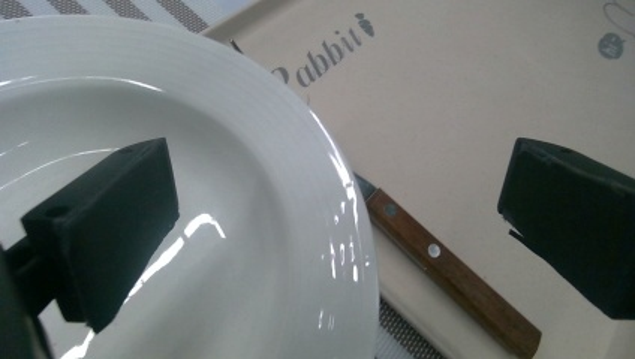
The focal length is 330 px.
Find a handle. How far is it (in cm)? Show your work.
Location: (499, 317)
Edges: (441, 287), (463, 263)
Apparent size = sqrt((463 - 441)^2 + (287 - 263)^2) = 33 px
Actual size ≈ 1.5 cm
Distance = focal length * actual size / apparent size = 330 * 1.5 / 33 = 15.0 cm
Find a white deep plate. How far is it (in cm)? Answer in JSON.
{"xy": [256, 287], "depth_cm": 13.3}
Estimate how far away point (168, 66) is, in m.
0.141
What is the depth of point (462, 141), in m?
0.186
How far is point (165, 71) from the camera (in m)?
0.141
